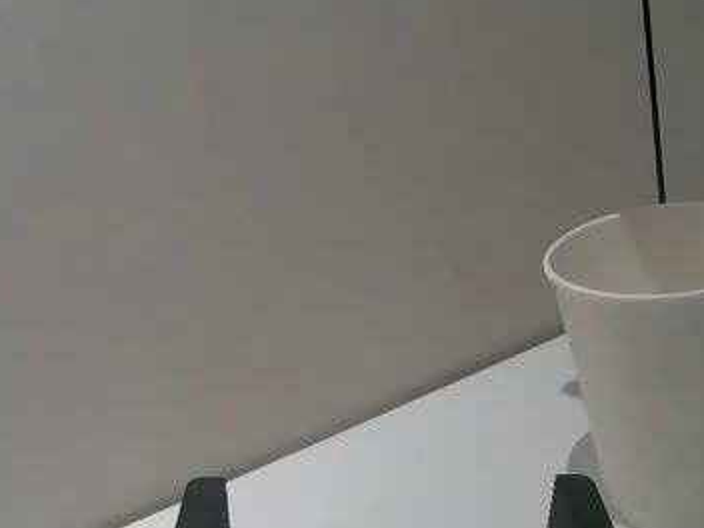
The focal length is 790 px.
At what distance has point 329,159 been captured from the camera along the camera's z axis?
0.401m

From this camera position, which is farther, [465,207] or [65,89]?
[465,207]

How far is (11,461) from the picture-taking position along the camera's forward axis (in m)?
0.377

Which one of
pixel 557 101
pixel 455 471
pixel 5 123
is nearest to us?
pixel 5 123

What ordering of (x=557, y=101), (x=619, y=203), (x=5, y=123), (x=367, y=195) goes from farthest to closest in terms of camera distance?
(x=619, y=203), (x=557, y=101), (x=367, y=195), (x=5, y=123)

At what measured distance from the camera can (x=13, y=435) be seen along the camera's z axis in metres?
0.374

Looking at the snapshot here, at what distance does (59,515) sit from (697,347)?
31.5cm

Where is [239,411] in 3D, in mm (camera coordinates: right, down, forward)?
(-60, 79, 418)

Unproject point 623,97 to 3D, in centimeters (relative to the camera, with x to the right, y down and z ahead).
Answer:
(15.6, -9.5, 46.0)

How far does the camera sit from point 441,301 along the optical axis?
0.449 metres

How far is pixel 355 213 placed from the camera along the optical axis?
1.359 ft

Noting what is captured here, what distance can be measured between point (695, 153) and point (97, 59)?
1.157ft

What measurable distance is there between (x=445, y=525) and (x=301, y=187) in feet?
0.583

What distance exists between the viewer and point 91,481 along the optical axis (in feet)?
1.297

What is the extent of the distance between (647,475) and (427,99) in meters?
0.218

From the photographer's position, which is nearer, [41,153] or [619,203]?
[41,153]

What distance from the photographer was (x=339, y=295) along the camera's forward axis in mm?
423

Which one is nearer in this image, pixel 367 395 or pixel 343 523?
pixel 343 523

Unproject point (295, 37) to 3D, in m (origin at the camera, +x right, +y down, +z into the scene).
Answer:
(-0.026, -0.105, 0.379)

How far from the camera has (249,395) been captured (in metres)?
0.418

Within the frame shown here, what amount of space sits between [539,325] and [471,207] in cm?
9.4

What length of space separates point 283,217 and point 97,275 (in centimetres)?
9.4

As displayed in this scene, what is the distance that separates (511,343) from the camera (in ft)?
1.562
